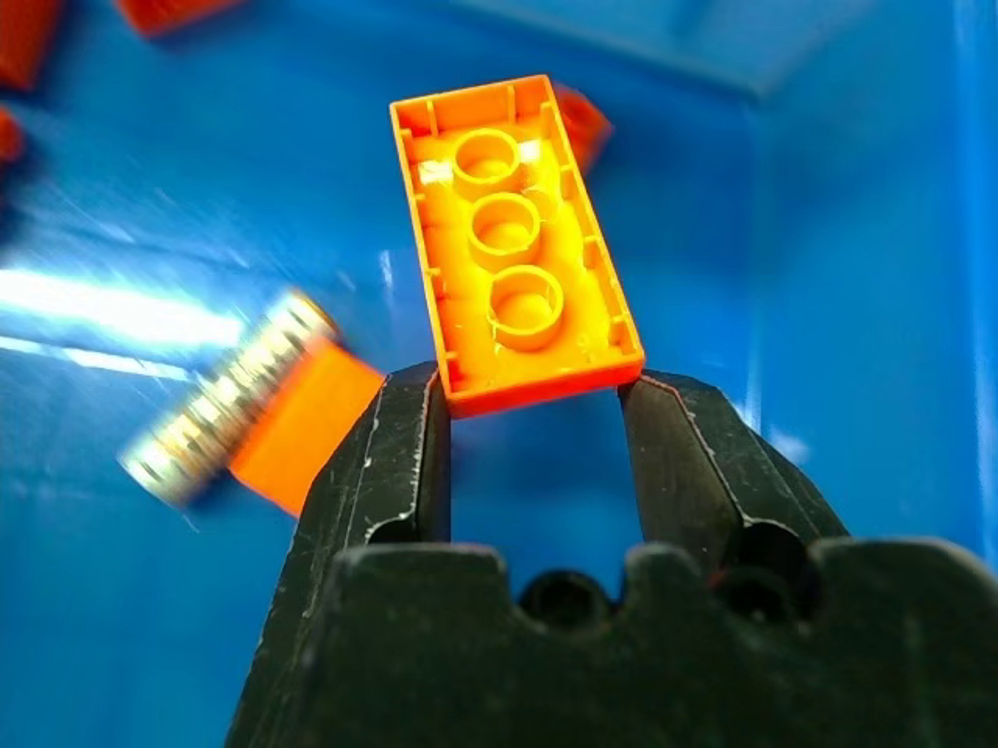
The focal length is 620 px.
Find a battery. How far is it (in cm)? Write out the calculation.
Pixel: (181, 452)
Endpoints: (144, 487), (324, 314)
Span in pixels = √((324 − 144)² + (487 − 314)²) = 250 px
Physical span ≈ 4.5 cm
Depth = focal length × physical span / span in pixels = 620 × 4.5 / 250 = 11.2 cm
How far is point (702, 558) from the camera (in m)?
0.074
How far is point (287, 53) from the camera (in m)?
0.147
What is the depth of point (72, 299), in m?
0.126
